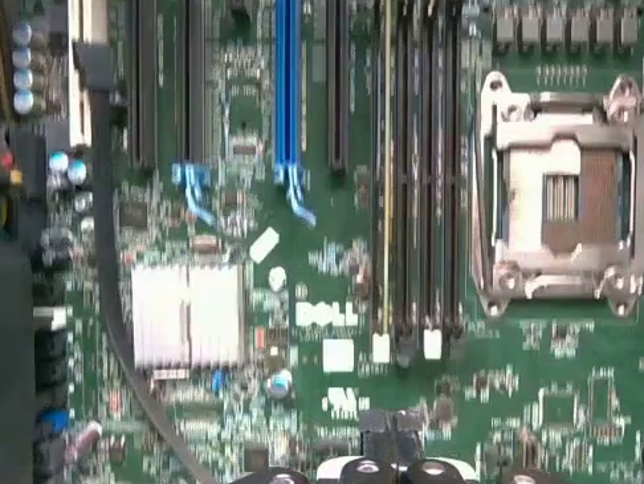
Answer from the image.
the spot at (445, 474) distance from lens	10.5 cm
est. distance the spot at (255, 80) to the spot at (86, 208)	9.0 cm
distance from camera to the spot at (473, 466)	22.0 cm
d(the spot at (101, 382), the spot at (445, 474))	17.5 cm
